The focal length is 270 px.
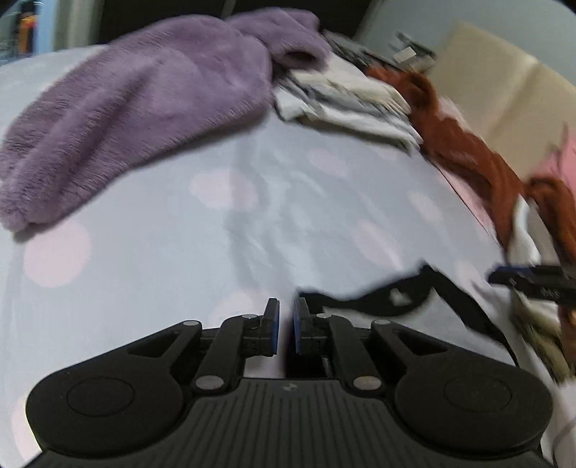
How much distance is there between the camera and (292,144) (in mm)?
381

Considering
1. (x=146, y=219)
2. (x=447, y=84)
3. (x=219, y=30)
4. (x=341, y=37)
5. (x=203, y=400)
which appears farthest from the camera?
(x=341, y=37)

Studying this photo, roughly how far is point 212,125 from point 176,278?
193 millimetres

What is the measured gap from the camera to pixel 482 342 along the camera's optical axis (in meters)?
0.25

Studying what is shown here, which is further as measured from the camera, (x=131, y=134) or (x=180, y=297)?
(x=131, y=134)

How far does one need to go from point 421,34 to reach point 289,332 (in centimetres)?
163.8

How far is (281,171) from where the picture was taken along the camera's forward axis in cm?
32.4

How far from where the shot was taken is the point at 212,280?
19.9cm

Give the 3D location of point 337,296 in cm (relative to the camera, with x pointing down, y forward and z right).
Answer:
(4.9, 23.1, 4.1)

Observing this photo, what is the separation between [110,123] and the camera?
19.3 cm

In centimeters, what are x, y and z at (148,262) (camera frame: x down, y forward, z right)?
(1.7, 18.8, -11.2)

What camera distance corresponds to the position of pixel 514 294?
343mm

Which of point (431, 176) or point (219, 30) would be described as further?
point (431, 176)

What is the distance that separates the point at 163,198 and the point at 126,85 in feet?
0.41

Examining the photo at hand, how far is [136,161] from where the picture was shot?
23.5cm

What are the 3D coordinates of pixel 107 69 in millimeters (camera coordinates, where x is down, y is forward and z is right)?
(-189, 197, -204)

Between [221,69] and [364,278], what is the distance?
319mm

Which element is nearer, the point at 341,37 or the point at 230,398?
the point at 230,398

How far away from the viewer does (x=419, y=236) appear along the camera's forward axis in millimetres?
344

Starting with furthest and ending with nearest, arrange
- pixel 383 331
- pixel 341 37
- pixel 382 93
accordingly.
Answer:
1. pixel 341 37
2. pixel 382 93
3. pixel 383 331

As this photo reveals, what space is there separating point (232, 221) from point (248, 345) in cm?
16.6

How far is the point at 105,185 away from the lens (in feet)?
0.70

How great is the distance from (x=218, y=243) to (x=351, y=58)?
2.061 ft
